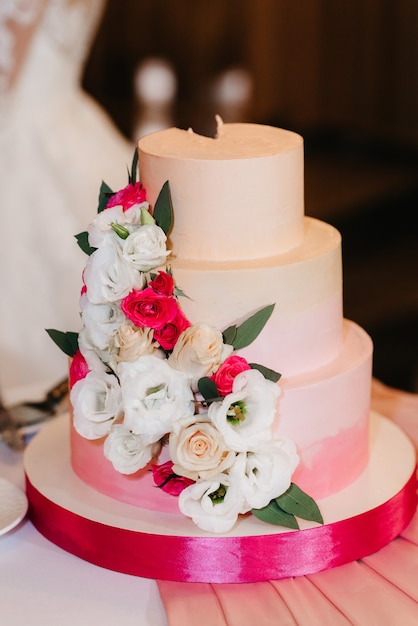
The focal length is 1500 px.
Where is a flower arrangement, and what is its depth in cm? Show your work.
Pixel: (173, 378)
Endpoints: (101, 186), (272, 522)
Apparent size = √((272 - 101)² + (522 - 186)²) = 377 px
Real size ≈ 33.7 cm
Depth = focal length × real size / apparent size = 1500 × 33.7 / 377 = 134.1 cm
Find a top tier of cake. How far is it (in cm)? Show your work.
Pixel: (228, 190)
Endpoints: (140, 160), (302, 214)
Apparent size = √((302 - 140)² + (214 - 160)²) = 171 px
Real size ≈ 15.9 cm
Depth = focal length × real size / apparent size = 1500 × 15.9 / 171 = 139.5 cm
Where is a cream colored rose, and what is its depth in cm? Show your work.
Pixel: (199, 351)
Endpoints: (178, 369), (220, 332)
Apparent size = √((220 - 178)² + (369 - 332)²) = 56 px
Real size ≈ 5.0 cm
Depth = focal length × real size / apparent size = 1500 × 5.0 / 56 = 133.9 cm
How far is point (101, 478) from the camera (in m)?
1.439
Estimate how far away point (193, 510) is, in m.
1.342
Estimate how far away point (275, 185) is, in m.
1.397
